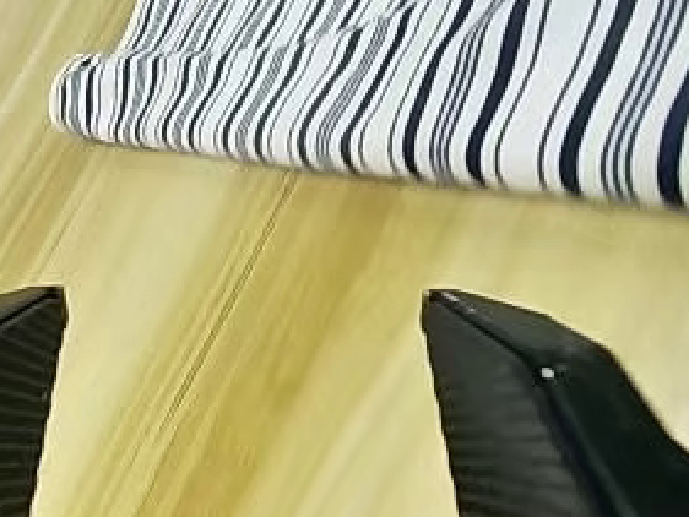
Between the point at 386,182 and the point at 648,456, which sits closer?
the point at 648,456

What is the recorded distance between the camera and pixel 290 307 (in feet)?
0.596

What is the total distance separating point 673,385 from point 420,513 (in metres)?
0.048

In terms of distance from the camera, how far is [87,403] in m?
0.216

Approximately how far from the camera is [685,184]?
0.130 metres

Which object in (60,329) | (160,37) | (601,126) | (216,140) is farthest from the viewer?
(160,37)

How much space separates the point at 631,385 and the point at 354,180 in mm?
124

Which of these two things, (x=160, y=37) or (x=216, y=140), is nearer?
(x=216, y=140)

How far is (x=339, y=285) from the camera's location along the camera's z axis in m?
0.175

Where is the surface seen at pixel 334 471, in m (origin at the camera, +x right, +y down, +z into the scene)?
(-0.002, 0.044, 0.153)

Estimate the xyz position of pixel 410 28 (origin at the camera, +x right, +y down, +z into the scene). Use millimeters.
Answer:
(17, -59, 195)

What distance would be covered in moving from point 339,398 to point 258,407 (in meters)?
0.024

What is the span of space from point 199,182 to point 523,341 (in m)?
0.172

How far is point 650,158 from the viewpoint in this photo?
0.135 metres

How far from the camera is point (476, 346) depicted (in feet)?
0.271

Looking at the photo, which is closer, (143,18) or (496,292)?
(496,292)

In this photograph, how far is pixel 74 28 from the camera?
0.367m

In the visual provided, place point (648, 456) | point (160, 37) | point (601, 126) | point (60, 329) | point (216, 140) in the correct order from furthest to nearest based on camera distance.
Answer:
point (160, 37) → point (216, 140) → point (601, 126) → point (60, 329) → point (648, 456)

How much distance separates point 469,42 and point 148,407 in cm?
12.5

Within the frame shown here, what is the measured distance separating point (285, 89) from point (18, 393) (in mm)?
154

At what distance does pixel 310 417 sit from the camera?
0.535 ft

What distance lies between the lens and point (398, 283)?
0.164m

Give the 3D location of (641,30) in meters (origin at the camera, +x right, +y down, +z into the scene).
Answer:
(0.055, -0.043, 0.149)
